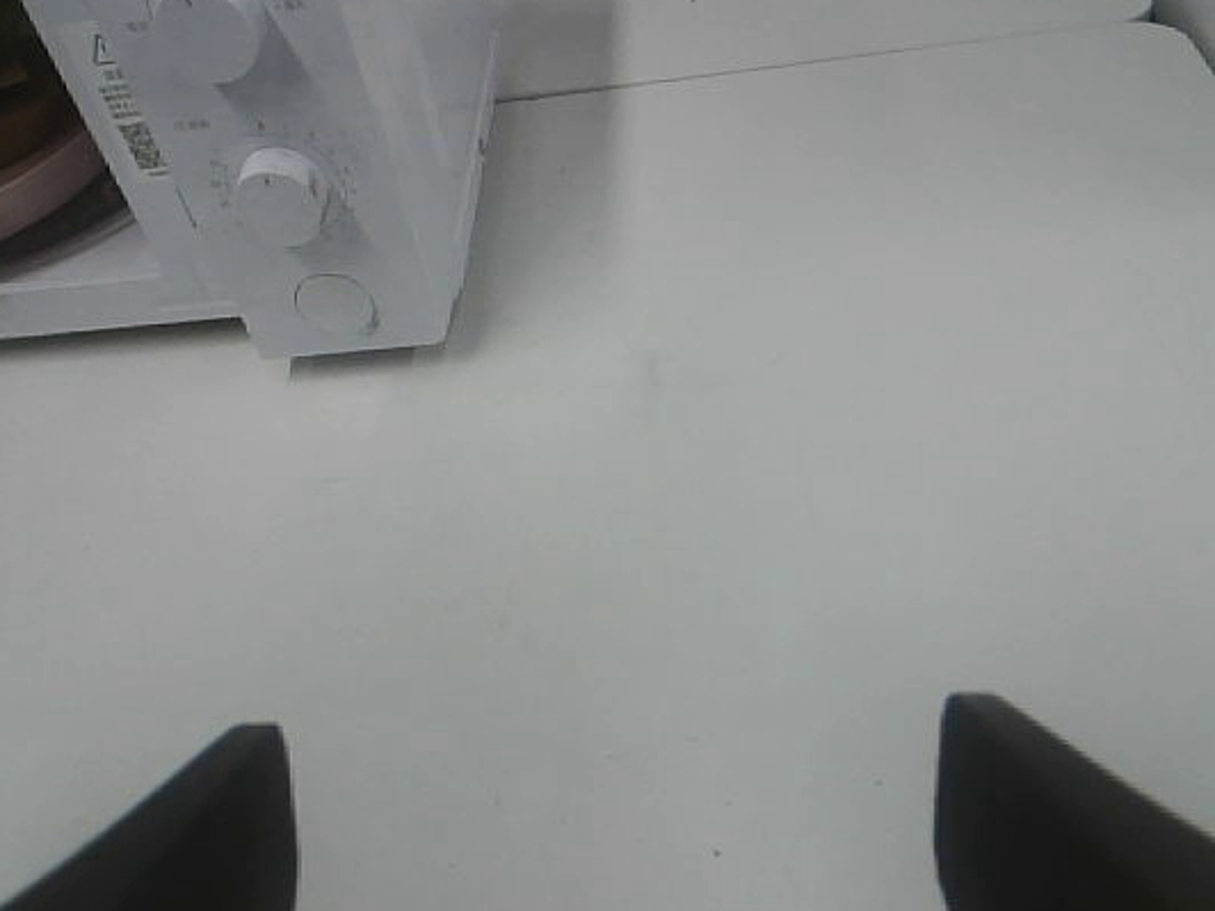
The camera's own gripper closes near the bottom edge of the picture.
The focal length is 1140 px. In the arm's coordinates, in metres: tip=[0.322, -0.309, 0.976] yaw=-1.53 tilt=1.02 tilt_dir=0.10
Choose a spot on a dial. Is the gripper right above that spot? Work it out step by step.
Dial: at (211, 28)
Spot straight below the gripper: below the picture
Offset right in the picture ≈ -0.146 m
Offset up in the picture ≈ 0.341 m
Picture right, in the arm's axes = (cos(yaw), sin(yaw)) = (cos(-1.53), sin(-1.53)) = (0.041, -0.999)
Picture up, in the arm's axes = (-sin(yaw), cos(yaw)) = (0.999, 0.041)
Move = offset right * picture right + offset up * picture up = -0.146 * (0.041, -0.999) + 0.341 * (0.999, 0.041) = (0.335, 0.160) m
Target = tip + move = (0.322, -0.309) + (0.335, 0.160) = (0.657, -0.149) m
Distance to move = sqrt(0.335^2 + 0.160^2) = 0.371 m
Lined up (within 0.02 m)? 0.371 >= 0.02, so no
